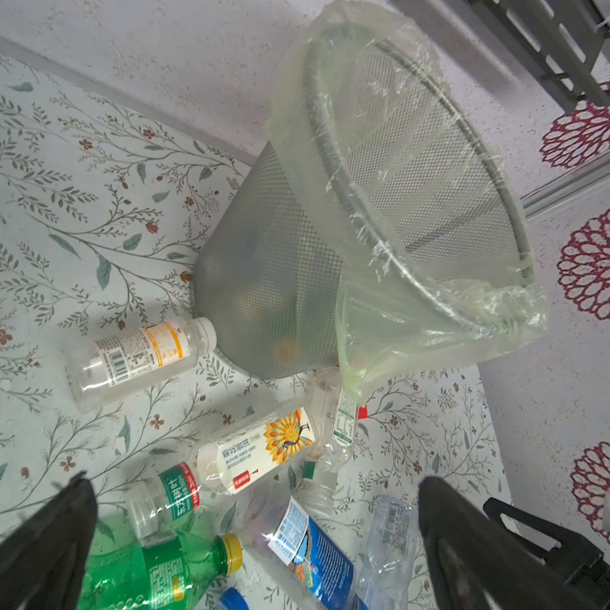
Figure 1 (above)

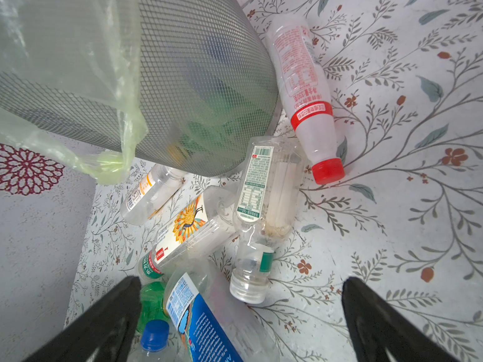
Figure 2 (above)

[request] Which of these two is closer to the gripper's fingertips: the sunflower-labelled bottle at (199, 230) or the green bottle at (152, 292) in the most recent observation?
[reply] sunflower-labelled bottle
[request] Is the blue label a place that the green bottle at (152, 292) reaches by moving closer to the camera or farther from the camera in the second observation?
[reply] closer
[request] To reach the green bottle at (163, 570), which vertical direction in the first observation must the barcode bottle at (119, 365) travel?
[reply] down
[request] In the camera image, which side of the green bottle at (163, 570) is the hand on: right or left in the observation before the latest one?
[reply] right
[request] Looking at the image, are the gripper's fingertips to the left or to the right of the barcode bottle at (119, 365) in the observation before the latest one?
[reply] right
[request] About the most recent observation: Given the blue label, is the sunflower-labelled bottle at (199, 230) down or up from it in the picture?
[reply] up
